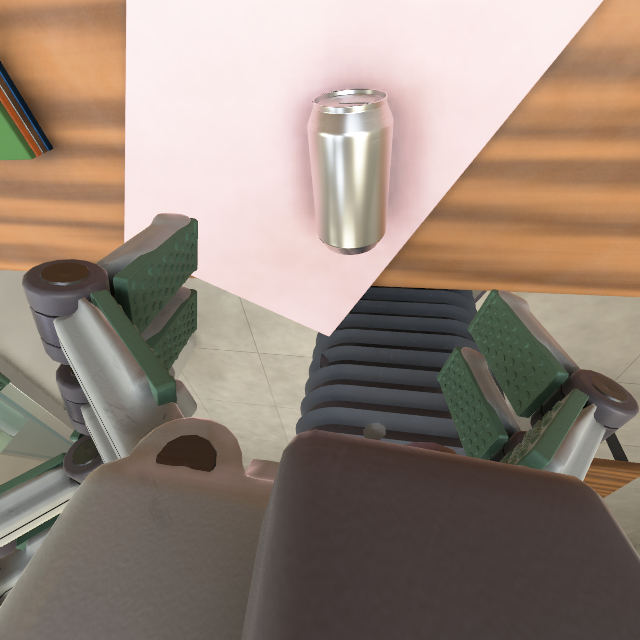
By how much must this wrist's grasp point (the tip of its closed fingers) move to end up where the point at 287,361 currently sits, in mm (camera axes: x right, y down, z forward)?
(-195, 245, 1761)

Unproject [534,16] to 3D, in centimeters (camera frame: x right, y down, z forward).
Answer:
(14.3, -20.2, 21.8)

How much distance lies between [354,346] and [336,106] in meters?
0.35

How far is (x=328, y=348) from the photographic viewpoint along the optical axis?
1.792 feet

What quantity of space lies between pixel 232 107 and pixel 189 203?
4.58 inches

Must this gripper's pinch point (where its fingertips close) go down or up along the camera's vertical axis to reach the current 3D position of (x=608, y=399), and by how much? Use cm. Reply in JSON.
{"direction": "down", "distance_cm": 2.5}

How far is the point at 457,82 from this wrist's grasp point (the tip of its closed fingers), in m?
0.23

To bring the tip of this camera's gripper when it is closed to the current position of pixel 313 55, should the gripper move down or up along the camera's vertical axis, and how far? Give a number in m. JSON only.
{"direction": "up", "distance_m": 0.199}

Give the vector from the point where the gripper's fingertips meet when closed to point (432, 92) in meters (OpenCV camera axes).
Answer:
(0.082, -0.174, 0.120)

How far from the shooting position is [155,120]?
305mm

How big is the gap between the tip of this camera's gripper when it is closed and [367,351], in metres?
0.39

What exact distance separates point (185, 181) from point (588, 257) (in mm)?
426

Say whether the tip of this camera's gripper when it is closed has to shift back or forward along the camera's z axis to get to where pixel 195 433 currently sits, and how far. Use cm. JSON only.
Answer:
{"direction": "back", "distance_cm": 8.5}

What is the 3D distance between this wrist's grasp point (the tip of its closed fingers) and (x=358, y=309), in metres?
0.47

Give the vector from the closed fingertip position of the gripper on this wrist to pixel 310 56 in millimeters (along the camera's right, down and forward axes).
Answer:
(-13, -199, 117)

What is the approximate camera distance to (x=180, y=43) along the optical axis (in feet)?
0.85

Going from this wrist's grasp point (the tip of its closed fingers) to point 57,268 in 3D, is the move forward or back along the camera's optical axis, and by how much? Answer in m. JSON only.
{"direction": "back", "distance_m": 0.062}

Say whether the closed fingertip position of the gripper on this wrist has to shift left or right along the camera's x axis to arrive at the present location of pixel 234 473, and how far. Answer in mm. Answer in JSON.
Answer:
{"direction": "left", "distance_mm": 18}

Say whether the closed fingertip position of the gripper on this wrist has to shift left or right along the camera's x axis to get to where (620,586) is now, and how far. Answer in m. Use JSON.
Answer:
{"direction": "right", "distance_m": 0.016}

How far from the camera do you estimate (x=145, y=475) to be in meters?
0.04
